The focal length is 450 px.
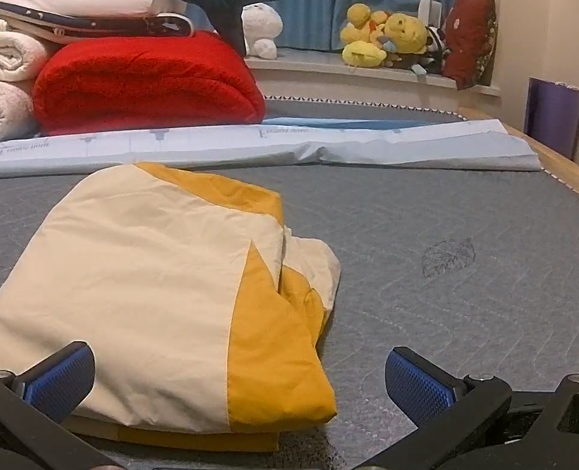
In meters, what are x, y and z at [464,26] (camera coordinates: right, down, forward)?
(0.688, -0.791, 1.495)

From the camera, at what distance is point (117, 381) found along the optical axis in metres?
0.293

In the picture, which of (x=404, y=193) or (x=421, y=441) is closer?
(x=421, y=441)

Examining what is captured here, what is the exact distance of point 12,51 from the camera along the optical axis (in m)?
0.924

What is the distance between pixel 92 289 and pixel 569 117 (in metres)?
1.562

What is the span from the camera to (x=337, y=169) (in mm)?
919

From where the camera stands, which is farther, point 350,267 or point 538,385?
point 350,267

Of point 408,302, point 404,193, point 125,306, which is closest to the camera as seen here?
point 125,306

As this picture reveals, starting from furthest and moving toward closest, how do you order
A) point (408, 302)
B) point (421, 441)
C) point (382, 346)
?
point (408, 302) > point (382, 346) > point (421, 441)

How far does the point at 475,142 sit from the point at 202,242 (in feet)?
2.922

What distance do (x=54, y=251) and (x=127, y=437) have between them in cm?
21.0

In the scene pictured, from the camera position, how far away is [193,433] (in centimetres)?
28.6

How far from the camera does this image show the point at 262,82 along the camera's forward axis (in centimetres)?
151.0

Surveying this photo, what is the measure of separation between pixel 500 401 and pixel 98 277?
0.371 m

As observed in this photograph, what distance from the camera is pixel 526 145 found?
1094 millimetres

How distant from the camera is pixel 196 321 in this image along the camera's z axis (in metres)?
0.352

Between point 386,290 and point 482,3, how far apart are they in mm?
1415

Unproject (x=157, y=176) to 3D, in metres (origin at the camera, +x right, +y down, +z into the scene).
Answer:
(-0.162, -0.073, 0.537)

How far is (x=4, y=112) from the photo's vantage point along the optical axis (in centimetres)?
90.2

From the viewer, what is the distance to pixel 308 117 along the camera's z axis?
4.291 ft

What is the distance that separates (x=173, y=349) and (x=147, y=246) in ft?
0.503

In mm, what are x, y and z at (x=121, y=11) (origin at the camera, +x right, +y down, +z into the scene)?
(-410, -568, 976)

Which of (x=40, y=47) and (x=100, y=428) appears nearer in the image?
(x=100, y=428)
